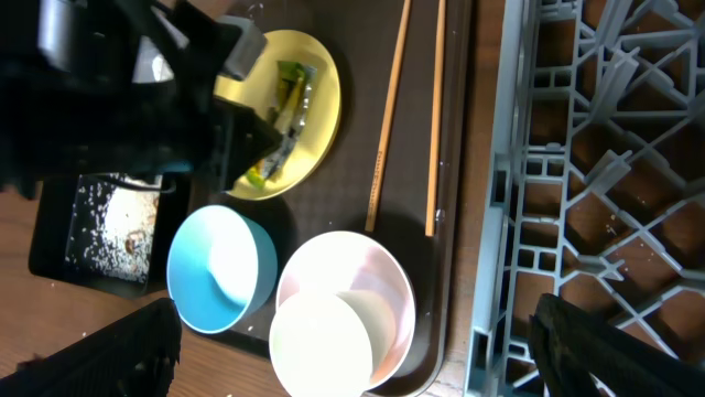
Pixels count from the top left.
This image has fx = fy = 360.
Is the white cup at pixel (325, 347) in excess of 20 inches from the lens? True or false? False.
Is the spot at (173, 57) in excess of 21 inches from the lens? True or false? False.
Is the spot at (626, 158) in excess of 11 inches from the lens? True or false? False.
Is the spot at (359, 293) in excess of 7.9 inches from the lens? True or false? True.
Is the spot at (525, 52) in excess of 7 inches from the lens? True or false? True.
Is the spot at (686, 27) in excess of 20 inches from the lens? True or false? False.
